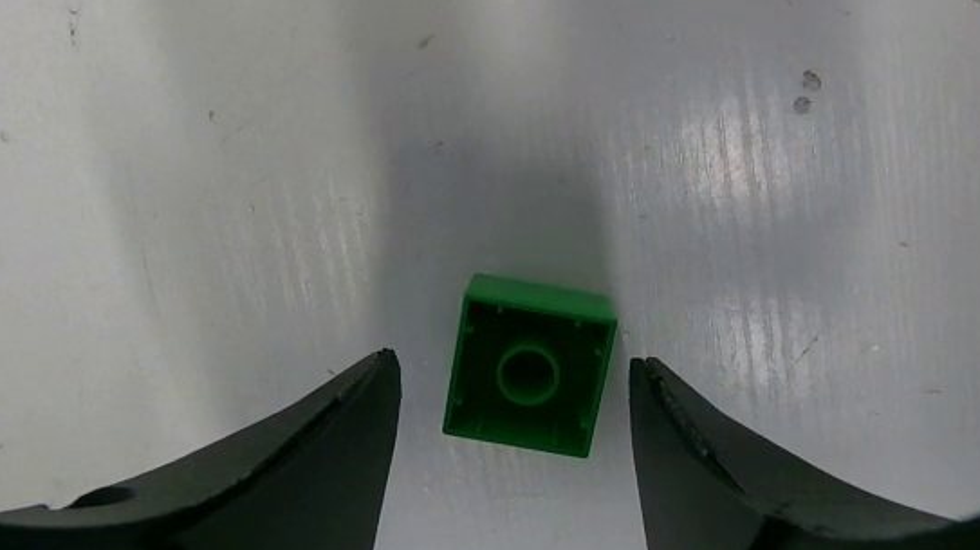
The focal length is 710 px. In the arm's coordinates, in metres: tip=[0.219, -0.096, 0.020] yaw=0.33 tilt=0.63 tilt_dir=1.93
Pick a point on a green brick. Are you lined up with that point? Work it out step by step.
Green brick: pixel (529, 366)
Spot straight below the gripper: (512, 371)
Gap right in the image ~ 0.004 m
Gap up in the image ~ 0.002 m
Image right, in the arm's axes = (cos(yaw), sin(yaw)) = (cos(0.33), sin(0.33)) = (0.946, 0.324)
Image up, in the arm's axes = (-sin(yaw), cos(yaw)) = (-0.324, 0.946)
Move = gap right * image right + gap up * image up = 0.004 * (0.946, 0.324) + 0.002 * (-0.324, 0.946) = (0.003, 0.003) m
Goal = tip + move = (0.219, -0.096) + (0.003, 0.003) = (0.222, -0.093) m
Distance to move = sqrt(0.003**2 + 0.003**2) = 0.004 m
Lined up (within 0.02 m)? 0.004 < 0.02, so yes
